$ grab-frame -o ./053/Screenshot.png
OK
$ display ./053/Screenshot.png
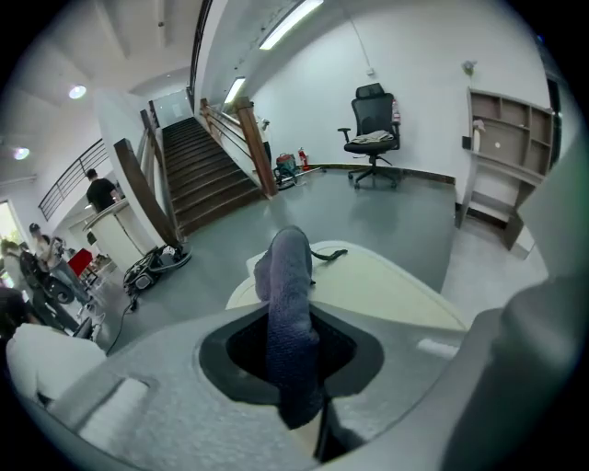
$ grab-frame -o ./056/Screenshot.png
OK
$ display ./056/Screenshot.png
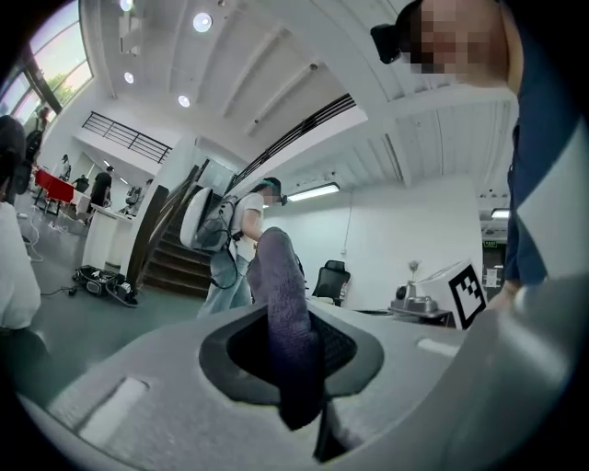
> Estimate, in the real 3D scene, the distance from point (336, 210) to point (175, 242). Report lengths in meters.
3.11m
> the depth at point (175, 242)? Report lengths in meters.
2.09m
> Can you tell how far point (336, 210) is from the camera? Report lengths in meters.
2.65m
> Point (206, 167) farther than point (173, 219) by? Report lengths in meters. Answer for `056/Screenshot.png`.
2.42m
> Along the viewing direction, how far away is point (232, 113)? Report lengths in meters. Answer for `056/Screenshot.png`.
4.61m
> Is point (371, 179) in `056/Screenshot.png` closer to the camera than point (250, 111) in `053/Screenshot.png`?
Nope
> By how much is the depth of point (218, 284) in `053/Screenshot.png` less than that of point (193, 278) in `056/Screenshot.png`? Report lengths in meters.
1.11m
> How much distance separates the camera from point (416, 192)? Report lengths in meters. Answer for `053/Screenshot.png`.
1.01m
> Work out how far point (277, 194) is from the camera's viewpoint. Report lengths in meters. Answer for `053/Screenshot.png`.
1.81m
